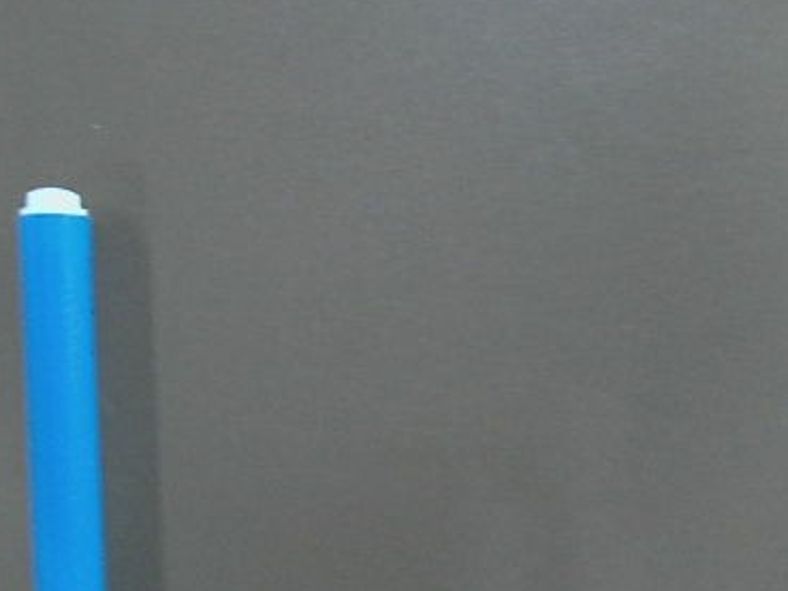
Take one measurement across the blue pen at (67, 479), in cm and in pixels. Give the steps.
Physical size ≈ 1.3 cm
Opposite edges: (31, 481), (102, 478)
Size in pixels = sqrt((102 - 31)^2 + (481 - 478)^2) = 71 px
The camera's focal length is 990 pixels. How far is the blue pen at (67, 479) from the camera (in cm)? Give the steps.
Depth = focal length * physical size / size in pixels = 990 * 1.3 / 71 = 18.1 cm
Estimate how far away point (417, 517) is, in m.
0.199
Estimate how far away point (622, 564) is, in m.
0.194
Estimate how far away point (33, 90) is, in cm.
21.2
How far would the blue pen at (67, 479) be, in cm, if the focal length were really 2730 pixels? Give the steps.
Depth = focal length * physical size / size in pixels = 2730 * 1.3 / 71 = 50.0 cm
